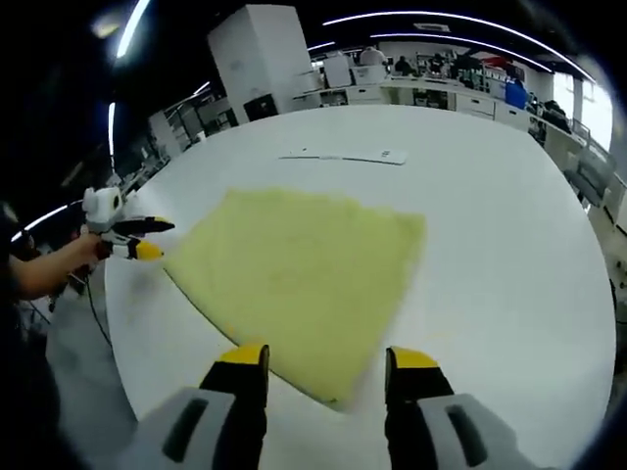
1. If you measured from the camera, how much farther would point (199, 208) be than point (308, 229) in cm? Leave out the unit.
14.3
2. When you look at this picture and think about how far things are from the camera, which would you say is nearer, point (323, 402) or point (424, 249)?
point (323, 402)
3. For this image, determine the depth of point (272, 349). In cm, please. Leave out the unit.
16.5
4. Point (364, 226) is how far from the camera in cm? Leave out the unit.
24.1
